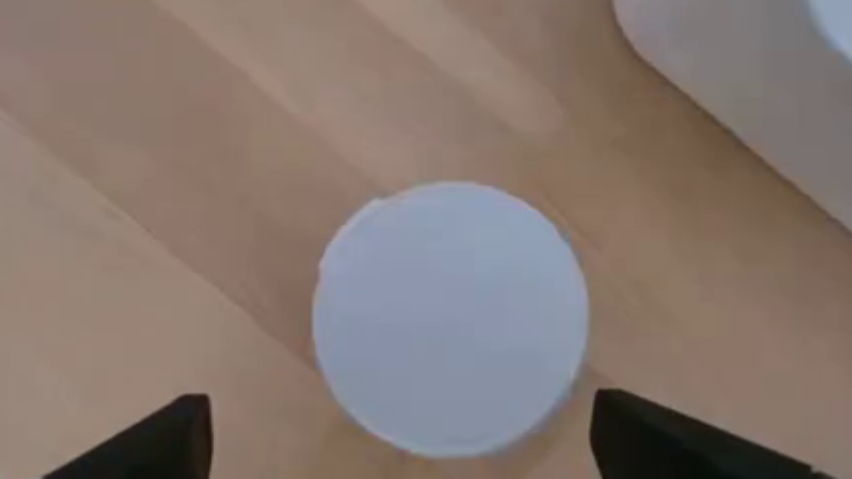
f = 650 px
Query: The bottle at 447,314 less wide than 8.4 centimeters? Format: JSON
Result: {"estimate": true}
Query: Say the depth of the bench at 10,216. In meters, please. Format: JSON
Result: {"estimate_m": 0.179}
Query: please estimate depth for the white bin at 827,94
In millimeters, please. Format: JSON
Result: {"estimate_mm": 117}
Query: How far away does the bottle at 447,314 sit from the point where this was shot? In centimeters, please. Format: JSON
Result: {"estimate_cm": 10.4}
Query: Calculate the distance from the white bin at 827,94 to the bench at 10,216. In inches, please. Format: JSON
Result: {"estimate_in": 7.6}
